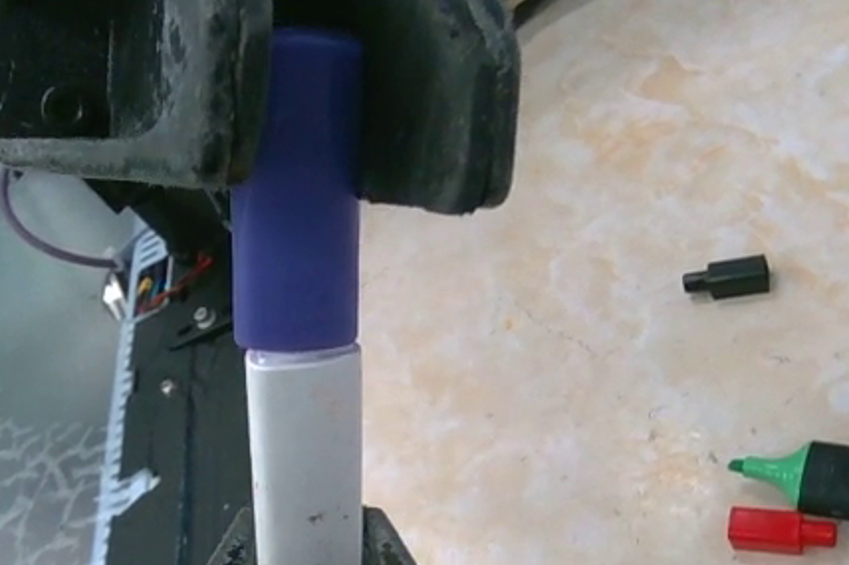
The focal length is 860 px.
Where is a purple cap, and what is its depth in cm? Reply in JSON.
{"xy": [298, 187], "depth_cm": 8.2}
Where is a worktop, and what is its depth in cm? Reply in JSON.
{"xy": [615, 383], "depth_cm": 37.6}
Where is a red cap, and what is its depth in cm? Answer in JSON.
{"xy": [764, 528], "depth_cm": 30.1}
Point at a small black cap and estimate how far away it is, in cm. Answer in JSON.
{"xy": [723, 278], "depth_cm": 36.1}
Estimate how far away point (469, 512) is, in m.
0.381
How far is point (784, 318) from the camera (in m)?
0.349
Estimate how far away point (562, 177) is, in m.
0.458
